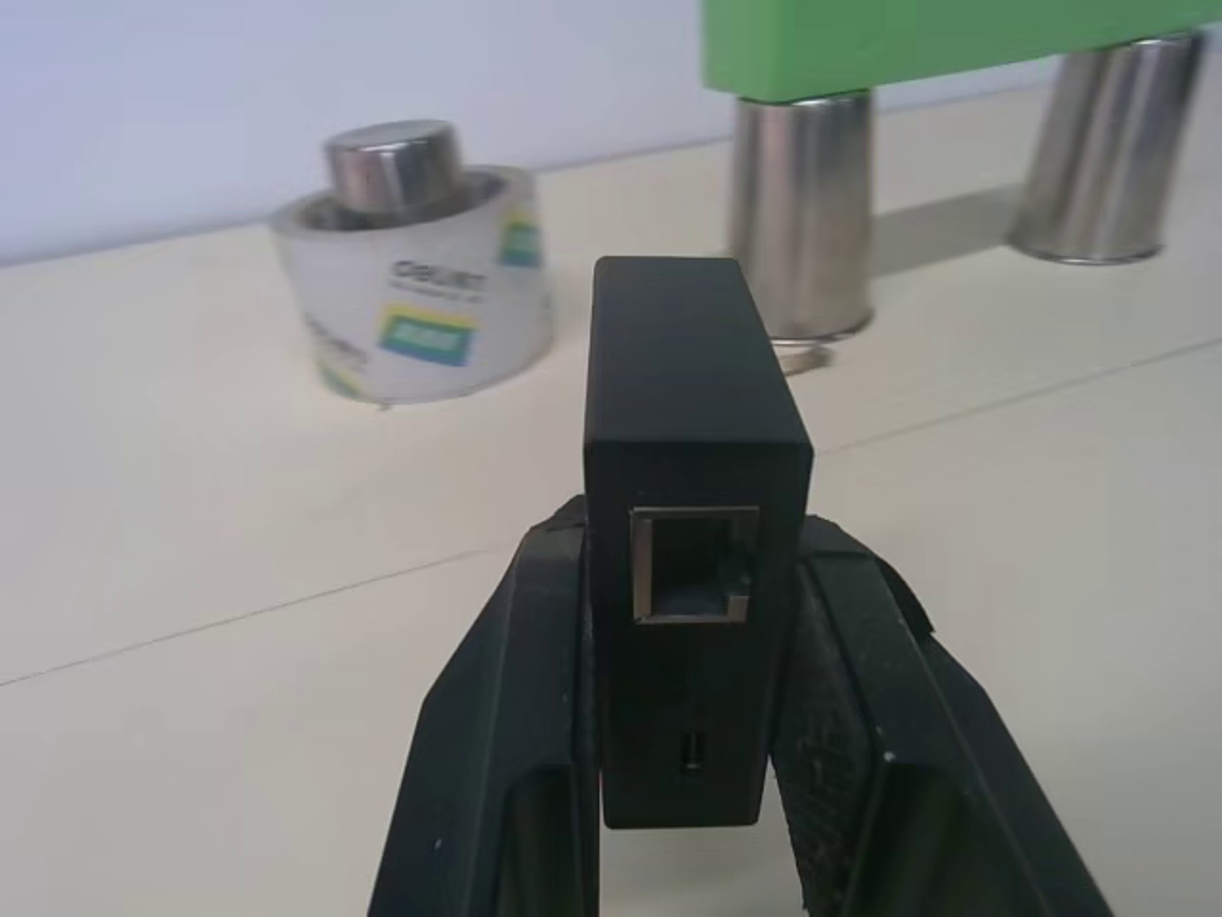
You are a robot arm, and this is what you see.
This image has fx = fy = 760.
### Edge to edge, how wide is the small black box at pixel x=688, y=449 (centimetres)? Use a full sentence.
The small black box at pixel x=688, y=449 is approximately 2.0 cm in width.

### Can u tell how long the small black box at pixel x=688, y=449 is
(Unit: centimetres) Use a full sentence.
The estimated length of the small black box at pixel x=688, y=449 is 7.2 cm.

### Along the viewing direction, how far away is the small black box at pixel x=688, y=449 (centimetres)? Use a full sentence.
From the viewpoint of this photo, the small black box at pixel x=688, y=449 is 6.6 cm away.

